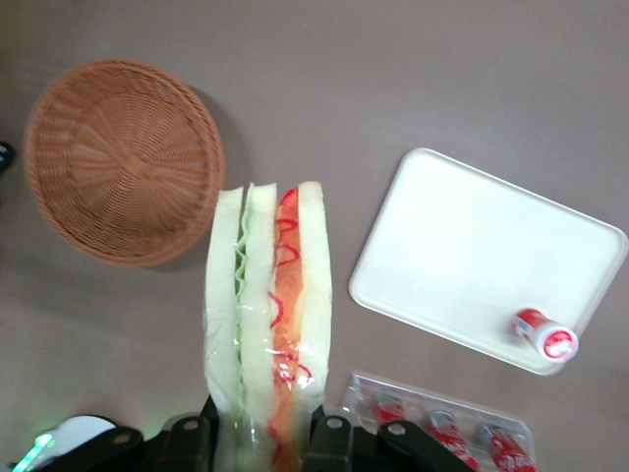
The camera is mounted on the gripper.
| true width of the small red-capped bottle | 5.2 cm |
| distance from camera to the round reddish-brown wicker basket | 57.8 cm |
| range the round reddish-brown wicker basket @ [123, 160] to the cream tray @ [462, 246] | 54.1 cm |
